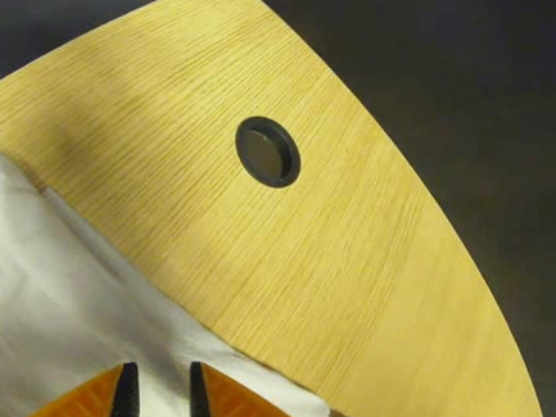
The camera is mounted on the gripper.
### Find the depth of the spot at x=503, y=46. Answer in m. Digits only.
0.246

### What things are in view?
Wooden tabletop, round dark-rimmed insert, whitish sheet, orange and black gripper fingers

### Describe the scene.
A light wooden tabletop with a curved edge runs diagonally across the view, with a round dark-rimmed hole or insert in it. A plain whitish sheet or cloth covers the lower left, and two orange and black gripper fingers reach in from the bottom. The area beyond the table's edge is dark.

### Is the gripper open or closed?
Open, with a gap between the fingers

